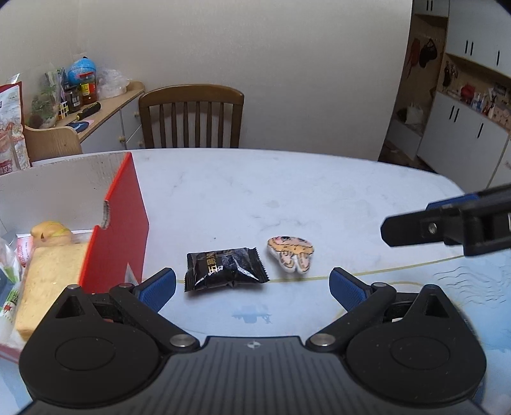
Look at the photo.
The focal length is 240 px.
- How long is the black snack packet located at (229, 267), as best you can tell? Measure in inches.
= 3.1
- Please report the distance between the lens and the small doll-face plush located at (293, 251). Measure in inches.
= 9.7
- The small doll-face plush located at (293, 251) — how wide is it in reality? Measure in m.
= 0.043
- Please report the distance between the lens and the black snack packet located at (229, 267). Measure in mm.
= 227
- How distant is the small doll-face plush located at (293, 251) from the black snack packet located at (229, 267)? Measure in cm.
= 6.9
